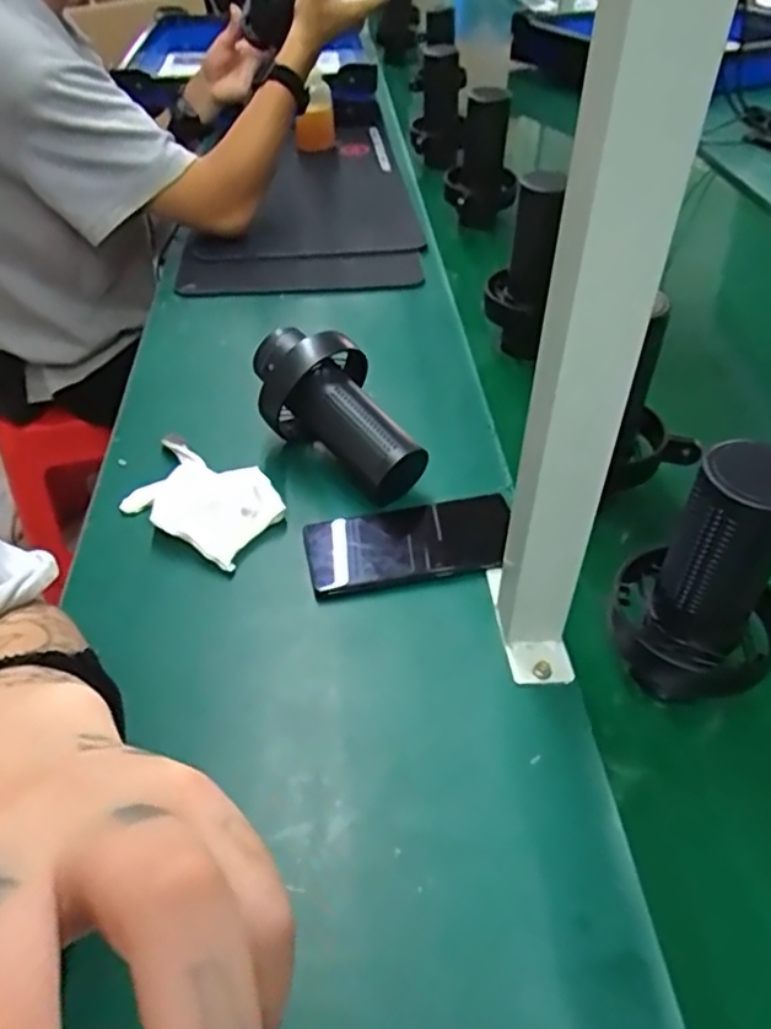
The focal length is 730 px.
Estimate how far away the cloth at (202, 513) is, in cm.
59.6
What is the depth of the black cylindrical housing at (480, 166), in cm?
96.8
